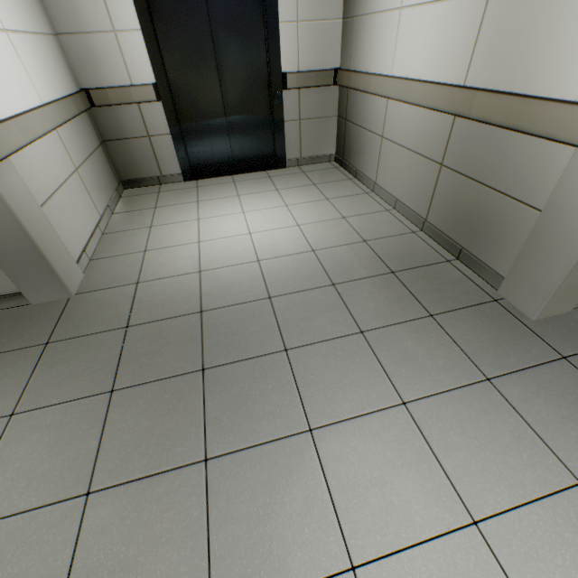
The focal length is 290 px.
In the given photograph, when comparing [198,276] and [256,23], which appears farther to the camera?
[256,23]

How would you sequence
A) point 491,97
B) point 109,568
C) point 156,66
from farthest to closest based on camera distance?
point 156,66 > point 491,97 > point 109,568

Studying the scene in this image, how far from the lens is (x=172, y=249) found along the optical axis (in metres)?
2.73

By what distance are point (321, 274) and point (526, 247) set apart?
1.34 m

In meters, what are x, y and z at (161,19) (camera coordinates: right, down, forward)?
(-1.39, -2.94, 3.15)

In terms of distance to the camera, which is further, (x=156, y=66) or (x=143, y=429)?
(x=156, y=66)

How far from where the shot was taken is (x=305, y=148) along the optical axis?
426cm

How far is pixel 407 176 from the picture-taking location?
283 centimetres

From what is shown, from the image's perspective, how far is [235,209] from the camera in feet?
10.9

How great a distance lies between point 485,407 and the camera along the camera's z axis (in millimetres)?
1444

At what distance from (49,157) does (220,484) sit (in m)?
2.78

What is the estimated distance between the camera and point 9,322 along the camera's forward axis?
2078 mm

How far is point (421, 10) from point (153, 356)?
10.6 ft

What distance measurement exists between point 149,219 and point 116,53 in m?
1.81

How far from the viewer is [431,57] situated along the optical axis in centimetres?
226

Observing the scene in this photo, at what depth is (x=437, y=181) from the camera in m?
2.46

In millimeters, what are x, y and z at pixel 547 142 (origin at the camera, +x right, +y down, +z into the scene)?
(1425, -808, 1592)

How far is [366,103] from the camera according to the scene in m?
3.30

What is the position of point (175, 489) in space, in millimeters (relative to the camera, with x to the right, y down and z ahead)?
(-487, 860, 1242)

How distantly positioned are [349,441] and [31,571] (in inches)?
51.6

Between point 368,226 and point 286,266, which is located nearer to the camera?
point 286,266

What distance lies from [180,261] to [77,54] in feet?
8.67

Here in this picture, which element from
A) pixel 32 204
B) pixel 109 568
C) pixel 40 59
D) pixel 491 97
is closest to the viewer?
pixel 109 568
